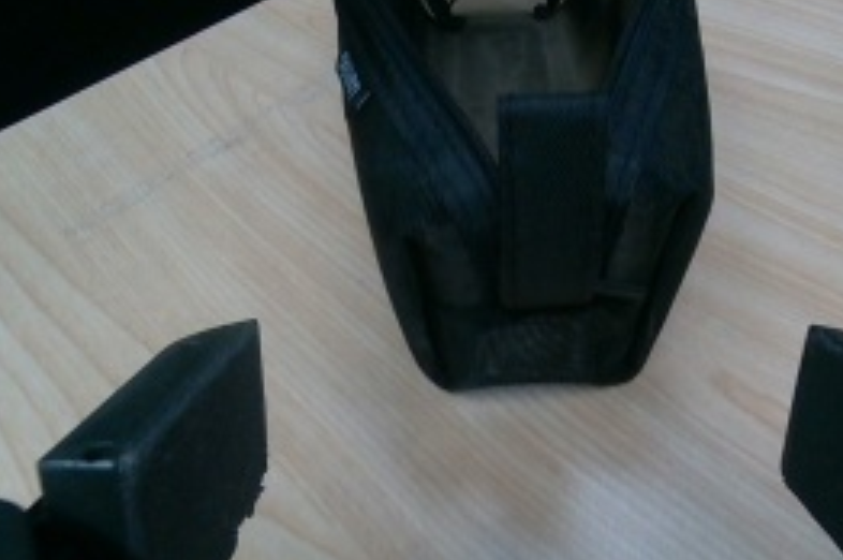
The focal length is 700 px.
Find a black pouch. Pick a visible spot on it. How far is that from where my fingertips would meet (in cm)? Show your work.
Where the fingertips would meet: pixel (510, 387), depth ≈ 11.2 cm
Black pouch: pixel (526, 114), depth ≈ 11.8 cm
Ahead = object depth - fingertip depth = 11.8 - 11.2 = 0.6 cm
Right of the fingertips ≈ 0.3 cm
Down from the fingertips ≈ -4.6 cm
Straight-line distance = √(ahead² + right² + down²) = √(0.6² + 0.3² + (-4.6)²) = 4.6 cm
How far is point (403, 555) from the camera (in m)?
0.154
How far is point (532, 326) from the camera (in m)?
0.159
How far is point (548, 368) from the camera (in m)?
0.172
